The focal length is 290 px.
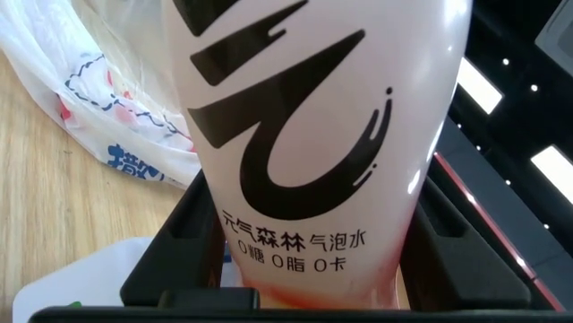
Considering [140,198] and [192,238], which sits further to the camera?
[140,198]

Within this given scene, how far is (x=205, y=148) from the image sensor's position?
69mm

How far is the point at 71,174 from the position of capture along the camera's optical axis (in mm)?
188

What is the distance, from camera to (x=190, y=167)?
9.50 inches

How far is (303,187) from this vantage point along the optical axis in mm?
64

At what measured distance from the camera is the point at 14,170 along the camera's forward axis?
0.159m

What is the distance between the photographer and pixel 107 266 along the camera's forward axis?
175 mm

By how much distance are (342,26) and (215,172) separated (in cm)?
4.3

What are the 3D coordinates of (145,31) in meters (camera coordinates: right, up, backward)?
(-0.178, 0.167, -0.365)

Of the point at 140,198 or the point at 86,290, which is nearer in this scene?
the point at 86,290

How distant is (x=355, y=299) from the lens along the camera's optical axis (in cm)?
8.5

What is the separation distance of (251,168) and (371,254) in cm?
4.0

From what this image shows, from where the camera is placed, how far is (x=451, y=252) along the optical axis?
74 millimetres

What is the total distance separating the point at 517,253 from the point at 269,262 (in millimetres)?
2912

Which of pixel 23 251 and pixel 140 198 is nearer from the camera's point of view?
pixel 23 251

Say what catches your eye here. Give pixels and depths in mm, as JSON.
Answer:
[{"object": "bottle", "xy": [313, 135], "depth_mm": 58}]

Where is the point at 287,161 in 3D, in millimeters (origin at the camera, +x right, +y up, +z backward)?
(0, 0, -61)

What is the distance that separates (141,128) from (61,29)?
9.1 cm
